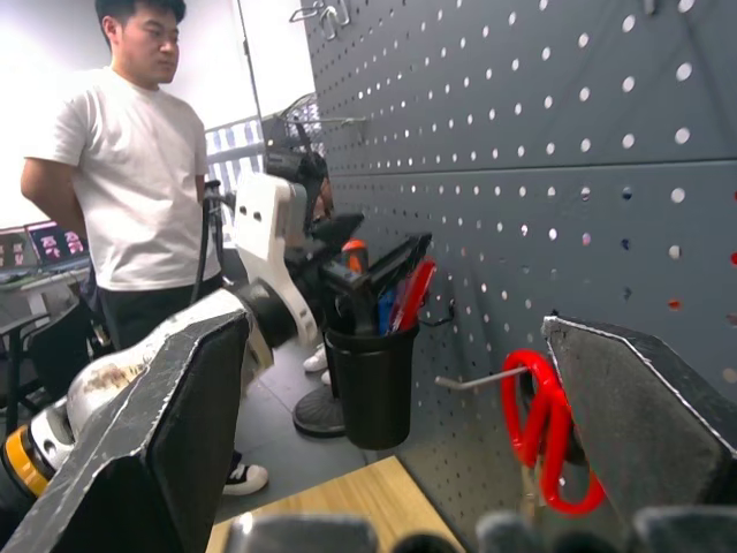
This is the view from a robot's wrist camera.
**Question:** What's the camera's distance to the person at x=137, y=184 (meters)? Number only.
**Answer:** 1.002

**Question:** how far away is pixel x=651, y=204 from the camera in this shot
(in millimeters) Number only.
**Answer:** 200

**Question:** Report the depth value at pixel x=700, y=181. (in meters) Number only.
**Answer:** 0.179

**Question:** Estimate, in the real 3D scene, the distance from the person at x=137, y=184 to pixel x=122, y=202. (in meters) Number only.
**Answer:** 0.050

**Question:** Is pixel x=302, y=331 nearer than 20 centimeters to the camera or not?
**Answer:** No.

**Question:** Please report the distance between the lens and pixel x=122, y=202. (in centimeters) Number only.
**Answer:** 99.8

